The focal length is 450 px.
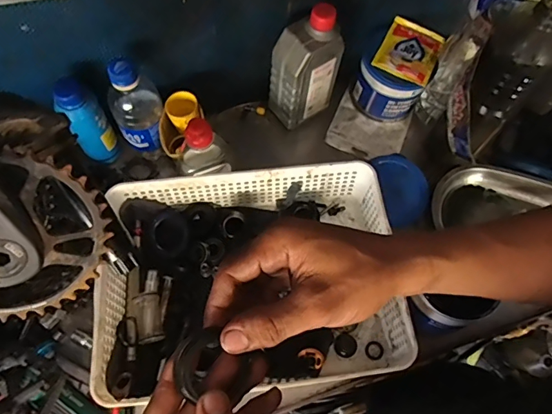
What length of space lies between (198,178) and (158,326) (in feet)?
0.59

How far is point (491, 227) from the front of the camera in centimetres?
33.3

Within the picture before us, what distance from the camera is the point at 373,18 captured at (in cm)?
62.1

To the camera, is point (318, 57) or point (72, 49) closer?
point (72, 49)

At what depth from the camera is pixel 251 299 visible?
0.34m

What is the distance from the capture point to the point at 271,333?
26.6 centimetres

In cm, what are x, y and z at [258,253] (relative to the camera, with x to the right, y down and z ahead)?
(-1.1, 3.0, 28.6)

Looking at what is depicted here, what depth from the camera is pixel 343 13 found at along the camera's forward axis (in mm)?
587

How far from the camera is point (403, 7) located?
2.066ft

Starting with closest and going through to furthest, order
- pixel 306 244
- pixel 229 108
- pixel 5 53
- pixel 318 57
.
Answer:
pixel 306 244
pixel 5 53
pixel 318 57
pixel 229 108

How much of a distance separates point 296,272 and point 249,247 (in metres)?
0.03

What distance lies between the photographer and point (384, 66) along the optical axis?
1.990ft

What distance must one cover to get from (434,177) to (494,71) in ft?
0.66

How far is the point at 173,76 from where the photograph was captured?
22.57 inches

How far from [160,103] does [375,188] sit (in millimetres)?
290

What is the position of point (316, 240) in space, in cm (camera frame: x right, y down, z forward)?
(2.6, 2.1, 28.2)

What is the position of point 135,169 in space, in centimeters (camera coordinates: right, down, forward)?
(-19.9, -5.3, 62.7)

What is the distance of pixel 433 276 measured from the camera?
0.30 meters

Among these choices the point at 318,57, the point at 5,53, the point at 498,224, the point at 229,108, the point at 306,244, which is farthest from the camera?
the point at 229,108

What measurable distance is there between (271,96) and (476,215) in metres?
0.33

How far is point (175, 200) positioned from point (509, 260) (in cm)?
38.9

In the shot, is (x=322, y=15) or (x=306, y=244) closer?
(x=306, y=244)

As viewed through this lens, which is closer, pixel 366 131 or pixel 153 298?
pixel 153 298
